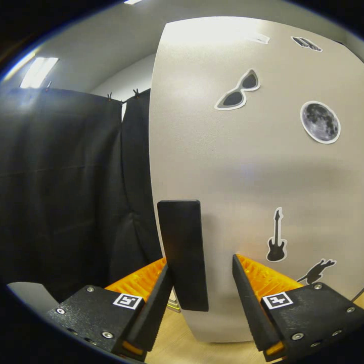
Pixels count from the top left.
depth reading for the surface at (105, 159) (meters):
0.988
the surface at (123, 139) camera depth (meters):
1.074
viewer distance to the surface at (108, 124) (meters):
1.017
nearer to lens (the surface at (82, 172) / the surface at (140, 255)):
surface at (82, 172)
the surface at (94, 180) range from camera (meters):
0.926
